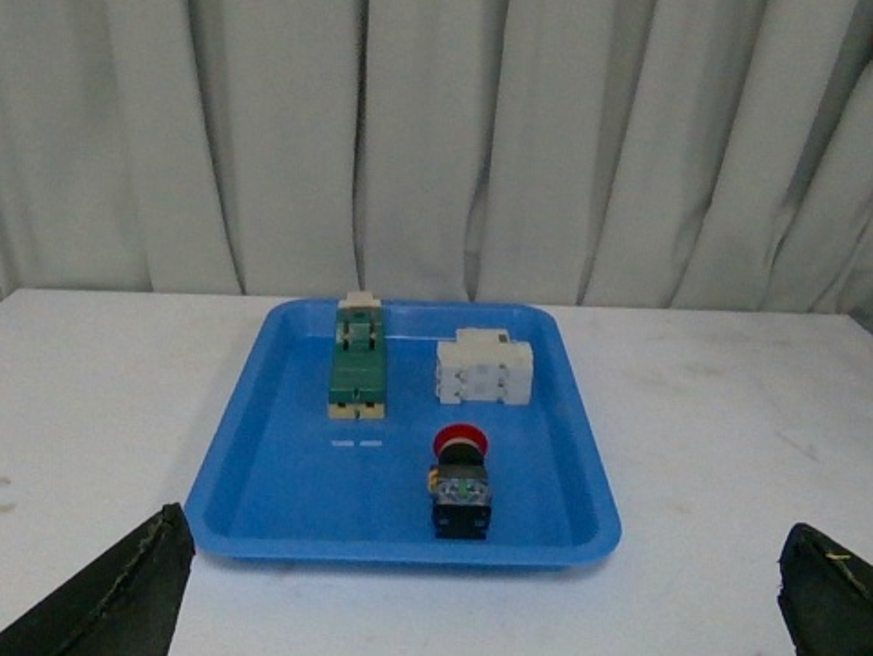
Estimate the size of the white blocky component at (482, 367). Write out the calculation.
Actual span ~ 7.5 cm
Opposite edges: (437, 367), (532, 367)
Span in pixels = 532 - 437 = 95 px
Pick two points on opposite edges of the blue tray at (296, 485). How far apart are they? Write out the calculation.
Actual span ~ 26.1 cm
Opposite edges: (218, 427), (592, 438)
Span in pixels = sqrt((592 - 218)**2 + (438 - 427)**2) = 374 px
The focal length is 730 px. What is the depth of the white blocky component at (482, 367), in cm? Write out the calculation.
Distance from the camera = focal length * actual span / span in pixels = 730 * 7.5 / 95 = 57.6 cm
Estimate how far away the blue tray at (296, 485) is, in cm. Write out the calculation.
Distance from the camera = focal length * actual span / span in pixels = 730 * 26.1 / 374 = 50.9 cm
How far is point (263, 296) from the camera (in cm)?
75.5
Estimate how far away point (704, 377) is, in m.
0.643
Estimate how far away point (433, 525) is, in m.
0.466
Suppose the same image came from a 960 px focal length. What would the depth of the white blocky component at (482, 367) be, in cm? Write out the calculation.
Distance from the camera = focal length * actual span / span in pixels = 960 * 7.5 / 95 = 75.8 cm
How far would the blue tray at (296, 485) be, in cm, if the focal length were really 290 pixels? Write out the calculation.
Distance from the camera = focal length * actual span / span in pixels = 290 * 26.1 / 374 = 20.2 cm
